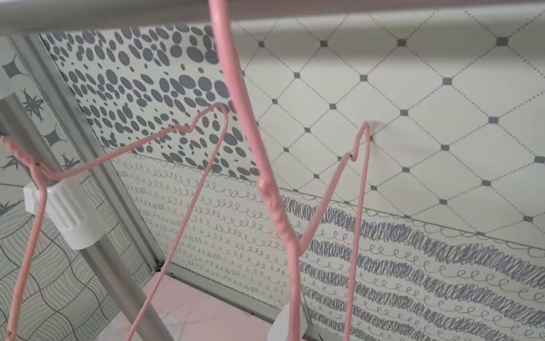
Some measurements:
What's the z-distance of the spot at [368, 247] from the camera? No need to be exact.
43 cm or so.

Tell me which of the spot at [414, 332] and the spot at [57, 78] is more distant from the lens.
The more distant is the spot at [57, 78].

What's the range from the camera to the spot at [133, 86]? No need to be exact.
Estimated at 53 cm.

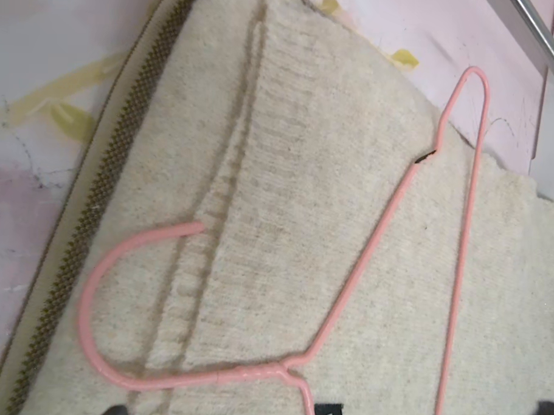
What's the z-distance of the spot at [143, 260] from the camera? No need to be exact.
17 cm or so.

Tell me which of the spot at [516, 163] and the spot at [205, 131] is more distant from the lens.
The more distant is the spot at [516, 163].

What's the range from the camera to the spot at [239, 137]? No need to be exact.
Estimated at 19 cm.

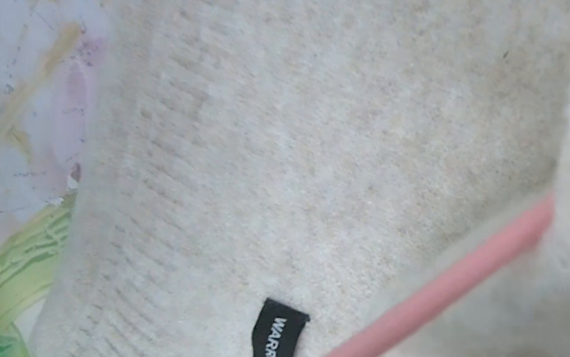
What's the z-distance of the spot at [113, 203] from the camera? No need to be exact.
24 cm or so.

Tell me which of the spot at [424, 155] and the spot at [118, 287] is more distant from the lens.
The more distant is the spot at [118, 287].

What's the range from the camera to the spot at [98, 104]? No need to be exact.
Estimated at 25 cm.

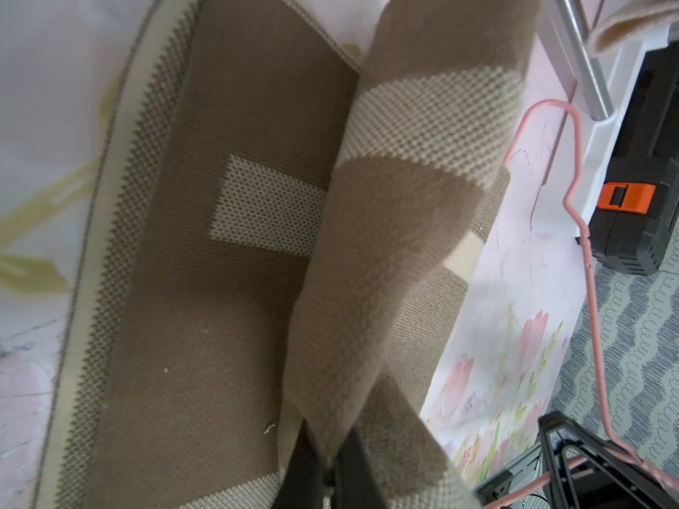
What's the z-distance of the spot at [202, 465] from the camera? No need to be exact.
13 cm or so.

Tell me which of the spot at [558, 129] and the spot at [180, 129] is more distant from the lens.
The more distant is the spot at [558, 129].

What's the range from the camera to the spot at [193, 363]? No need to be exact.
Estimated at 12 cm.

